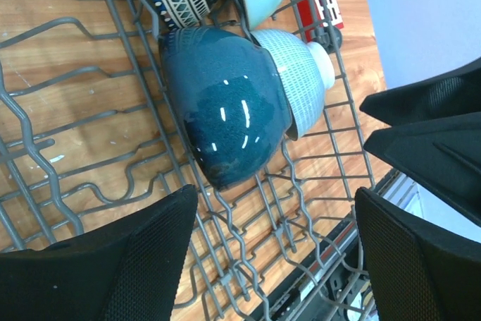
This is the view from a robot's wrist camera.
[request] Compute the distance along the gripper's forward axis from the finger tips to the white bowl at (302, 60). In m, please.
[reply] 0.141
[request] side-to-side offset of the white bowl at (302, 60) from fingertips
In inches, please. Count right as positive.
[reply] 0.8
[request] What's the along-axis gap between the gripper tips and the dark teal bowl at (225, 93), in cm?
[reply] 5.9
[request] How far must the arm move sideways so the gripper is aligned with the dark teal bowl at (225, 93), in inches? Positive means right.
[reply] -1.2
